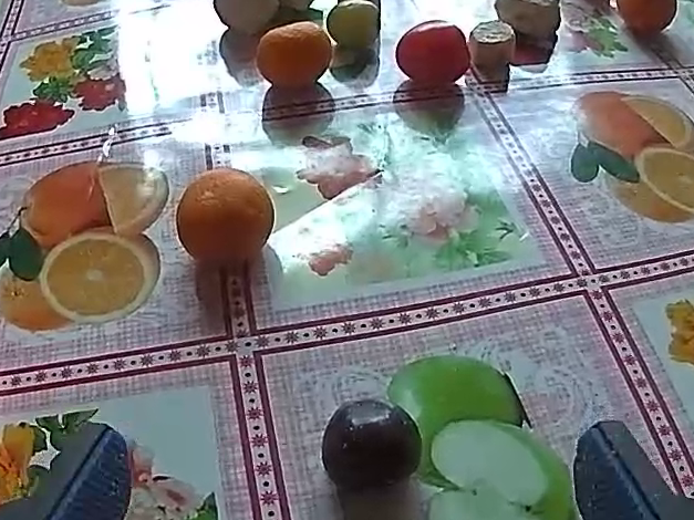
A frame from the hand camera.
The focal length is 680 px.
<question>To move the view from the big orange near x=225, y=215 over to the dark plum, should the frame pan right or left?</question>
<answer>right</answer>
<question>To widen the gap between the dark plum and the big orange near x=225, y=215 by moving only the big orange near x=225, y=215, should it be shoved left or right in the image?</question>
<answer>left</answer>
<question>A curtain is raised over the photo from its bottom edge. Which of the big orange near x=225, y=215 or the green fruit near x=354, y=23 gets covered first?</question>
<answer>the big orange</answer>
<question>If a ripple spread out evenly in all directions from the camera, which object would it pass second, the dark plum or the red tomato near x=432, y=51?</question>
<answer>the red tomato</answer>
